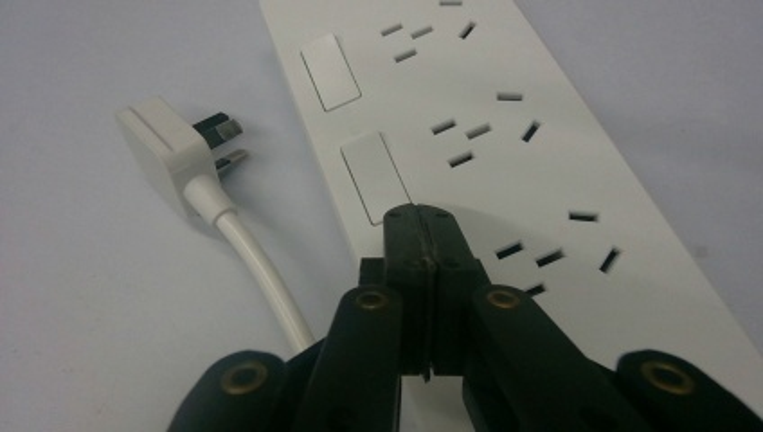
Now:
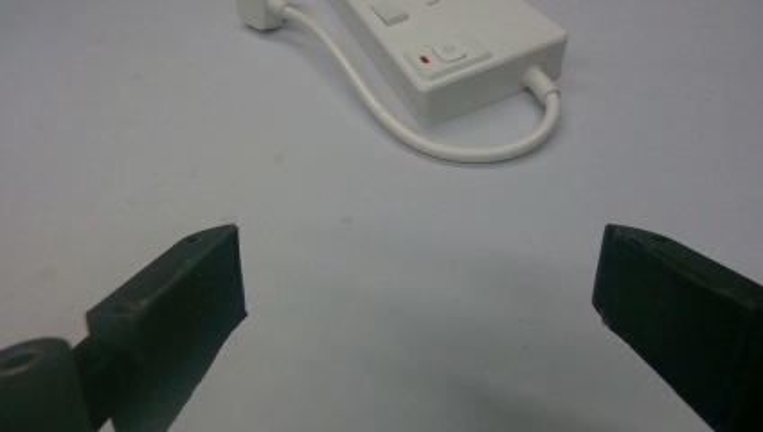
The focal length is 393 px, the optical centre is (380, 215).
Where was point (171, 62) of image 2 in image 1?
[38, 267]
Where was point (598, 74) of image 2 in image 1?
out of view
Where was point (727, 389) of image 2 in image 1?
on the gripper
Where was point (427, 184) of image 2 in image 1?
out of view
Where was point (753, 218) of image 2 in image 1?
out of view
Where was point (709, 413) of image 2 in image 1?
on the gripper
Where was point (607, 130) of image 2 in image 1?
out of view
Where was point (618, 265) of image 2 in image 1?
on the gripper
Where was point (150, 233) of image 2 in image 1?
out of view
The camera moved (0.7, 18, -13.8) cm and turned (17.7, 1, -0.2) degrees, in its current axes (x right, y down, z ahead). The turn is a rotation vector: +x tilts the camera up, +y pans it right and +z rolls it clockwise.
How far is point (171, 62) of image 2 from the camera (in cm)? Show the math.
Match in image 1: (38, 267)
Lens distortion: small
Without the rotation = (38, 267) rotated by (-17.7, -1, 0.2) degrees = (-9, 401)
Parallax in y = 401 - 62 = 339 px
Pixels from centre = 401 - 215 = 186 px
Depth = (focal length * move down - pixels from centre * move ahead) / parallax = (393 * 18 - 186 * (-13.8)) / 339 = (7074 - (-2566.8)) / 339 = 9640.8 / 339 = 28.4 cm
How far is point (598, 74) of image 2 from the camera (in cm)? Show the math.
Match in image 1: out of view, so can't triangulate
Estimated depth ≈ 21.5 cm
